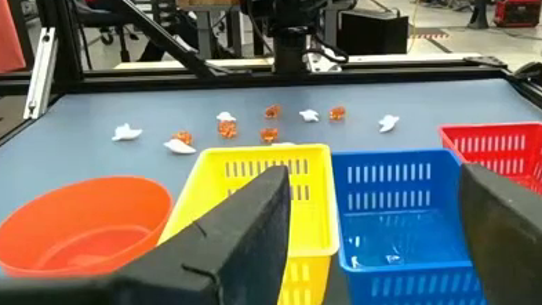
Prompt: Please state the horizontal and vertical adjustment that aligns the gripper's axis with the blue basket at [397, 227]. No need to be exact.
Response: Right by 5 cm / down by 17 cm

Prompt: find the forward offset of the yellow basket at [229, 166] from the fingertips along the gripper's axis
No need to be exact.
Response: 26 cm

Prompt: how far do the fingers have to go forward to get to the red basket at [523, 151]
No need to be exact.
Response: 32 cm

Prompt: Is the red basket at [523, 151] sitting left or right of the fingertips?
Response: Right

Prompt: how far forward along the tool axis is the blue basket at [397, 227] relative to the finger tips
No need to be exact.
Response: 23 cm

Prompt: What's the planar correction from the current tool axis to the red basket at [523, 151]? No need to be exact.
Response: Right by 19 cm / down by 14 cm

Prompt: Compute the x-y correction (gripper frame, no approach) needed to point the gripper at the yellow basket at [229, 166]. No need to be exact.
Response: Left by 10 cm / down by 12 cm

